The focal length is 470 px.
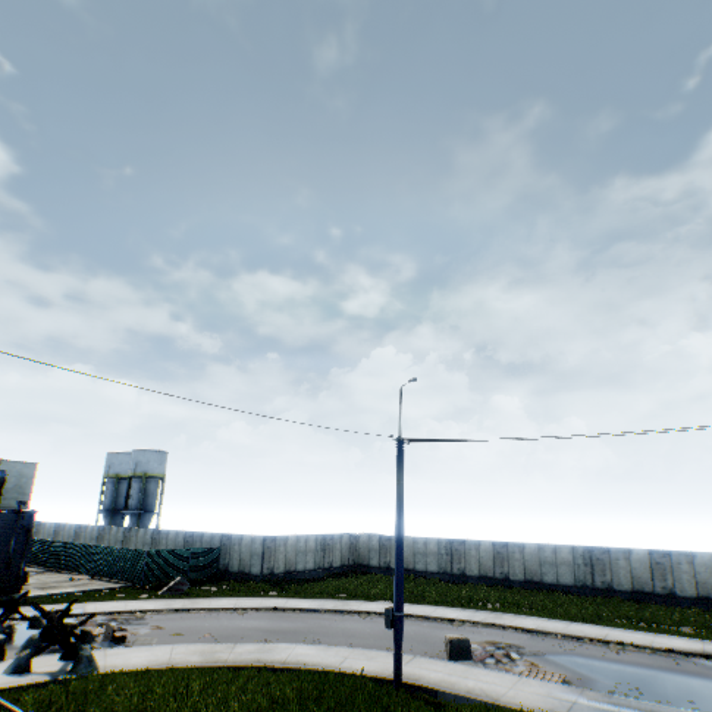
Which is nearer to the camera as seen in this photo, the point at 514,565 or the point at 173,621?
the point at 173,621

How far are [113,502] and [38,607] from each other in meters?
46.3

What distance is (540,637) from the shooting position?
67.0 ft

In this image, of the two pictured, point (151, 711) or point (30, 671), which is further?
point (30, 671)

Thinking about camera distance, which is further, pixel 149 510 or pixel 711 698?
pixel 149 510

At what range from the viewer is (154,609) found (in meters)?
24.0

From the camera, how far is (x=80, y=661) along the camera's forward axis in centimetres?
1435

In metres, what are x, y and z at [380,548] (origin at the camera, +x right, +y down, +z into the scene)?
(2.36, 18.47, 42.22)

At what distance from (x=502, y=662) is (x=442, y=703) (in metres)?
5.72

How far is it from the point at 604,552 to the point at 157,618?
29.3 metres

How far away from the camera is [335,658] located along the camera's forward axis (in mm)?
16143

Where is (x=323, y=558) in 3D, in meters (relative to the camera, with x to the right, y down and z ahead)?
(-2.83, 18.31, 39.83)

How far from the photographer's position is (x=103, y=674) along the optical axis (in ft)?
46.3

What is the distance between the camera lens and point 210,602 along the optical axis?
26.1m

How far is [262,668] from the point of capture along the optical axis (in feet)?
49.8

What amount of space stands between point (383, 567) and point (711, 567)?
81.7 ft

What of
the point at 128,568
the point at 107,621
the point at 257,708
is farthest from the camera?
the point at 128,568

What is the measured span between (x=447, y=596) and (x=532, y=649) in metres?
11.1

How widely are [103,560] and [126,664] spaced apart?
23690 millimetres

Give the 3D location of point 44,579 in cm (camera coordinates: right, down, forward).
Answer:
(-2279, 1675, 3351)

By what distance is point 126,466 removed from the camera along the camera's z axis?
61622 millimetres

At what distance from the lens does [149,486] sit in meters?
57.5

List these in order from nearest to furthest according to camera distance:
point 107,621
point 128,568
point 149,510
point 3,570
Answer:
1. point 107,621
2. point 3,570
3. point 128,568
4. point 149,510
